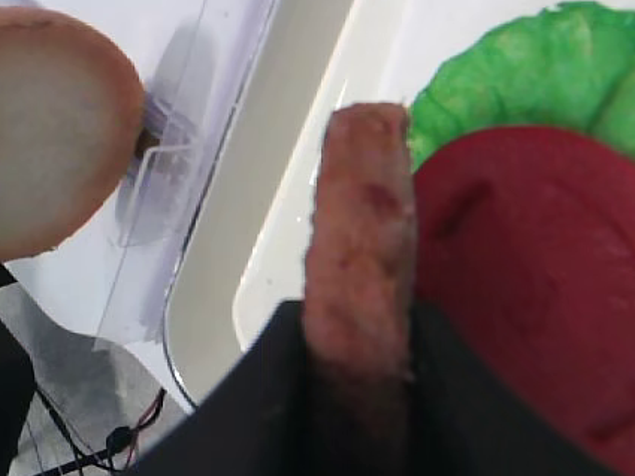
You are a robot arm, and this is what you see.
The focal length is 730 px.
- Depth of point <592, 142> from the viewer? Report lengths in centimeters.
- ~15cm.
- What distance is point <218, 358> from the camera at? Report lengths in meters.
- ~0.27m.
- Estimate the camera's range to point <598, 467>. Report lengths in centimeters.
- ~7cm.
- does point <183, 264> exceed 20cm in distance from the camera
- Yes.
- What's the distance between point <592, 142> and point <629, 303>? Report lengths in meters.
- ~0.03m.
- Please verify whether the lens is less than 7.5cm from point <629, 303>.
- No.
